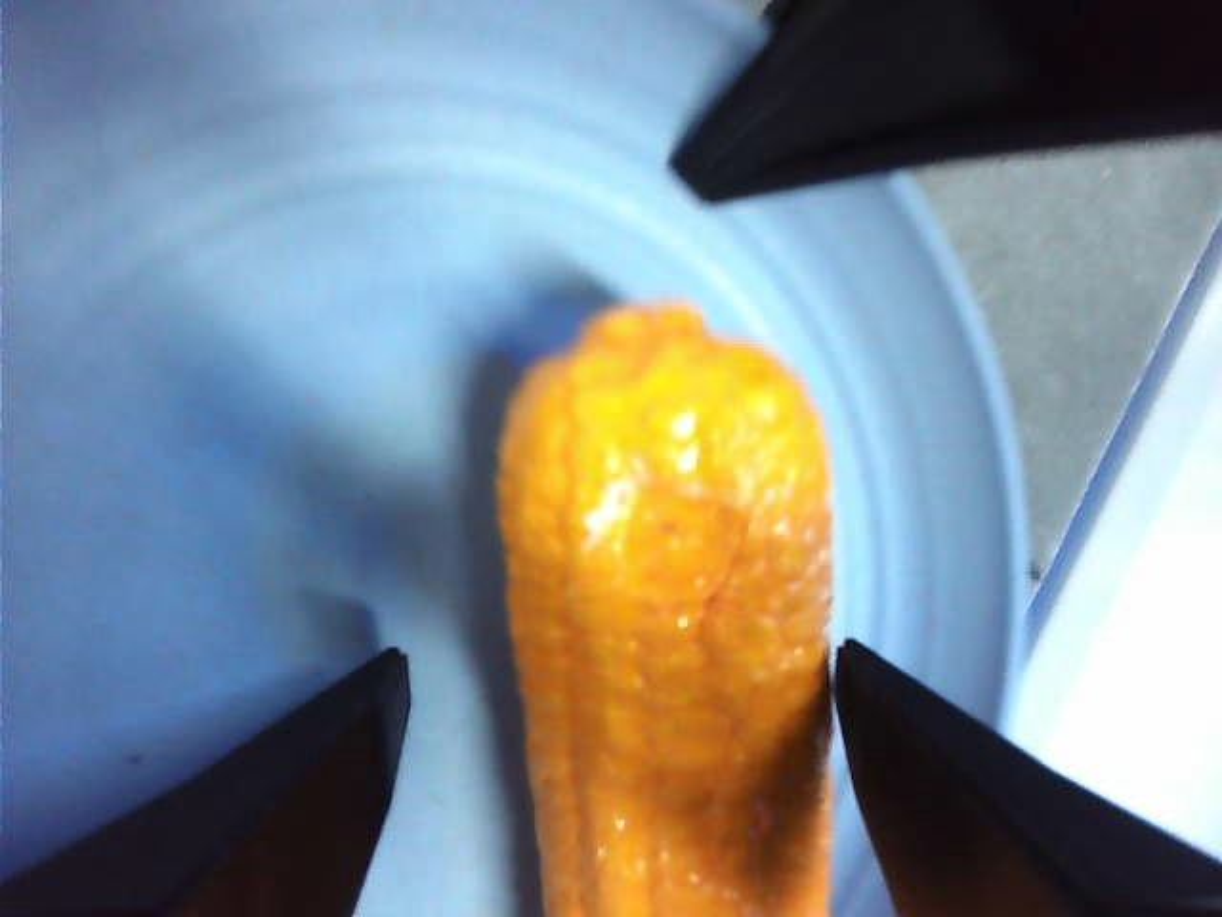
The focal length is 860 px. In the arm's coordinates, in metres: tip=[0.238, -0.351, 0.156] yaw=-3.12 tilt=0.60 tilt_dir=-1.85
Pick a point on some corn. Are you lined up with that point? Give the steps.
Corn: pixel (663, 482)
Spot straight below the gripper: (632, 668)
Error right in the image ≈ 0.001 m
Error up in the image ≈ 0.023 m
Image right, in the arm's axes = (cos(yaw), sin(yaw)) = (cos(-3.12), sin(-3.12)) = (-1.000, -0.022)
Image up, in the arm's axes = (-sin(yaw), cos(yaw)) = (0.022, -1.000)
Move = error right × image right + error up × image up = 0.001 × (-1.000, -0.022) + 0.023 × (0.022, -1.000) = (0.000, -0.023) m
Target = tip + move = (0.238, -0.351) + (0.000, -0.023) = (0.238, -0.374) m
Distance to move = √(0.000² + (-0.023)²) = 0.023 m
Lined up (within 0.02 m)? 0.023 ≥ 0.02, so no
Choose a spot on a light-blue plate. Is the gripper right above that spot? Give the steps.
Light-blue plate: pixel (298, 224)
Spot straight below the gripper: (632, 668)
Error right in the image ≈ -0.054 m
Error up in the image ≈ 0.077 m
Image right, in the arm's axes = (cos(yaw), sin(yaw)) = (cos(-3.12), sin(-3.12)) = (-1.000, -0.022)
Image up, in the arm's axes = (-sin(yaw), cos(yaw)) = (0.022, -1.000)
Move = error right × image right + error up × image up = -0.054 × (-1.000, -0.022) + 0.077 × (0.022, -1.000) = (0.056, -0.076) m
Target = tip + move = (0.238, -0.351) + (0.056, -0.076) = (0.294, -0.427) m
Distance to move = √(0.056² + (-0.076)²) = 0.094 m
Lined up (within 0.02 m)? 0.094 ≥ 0.02, so no
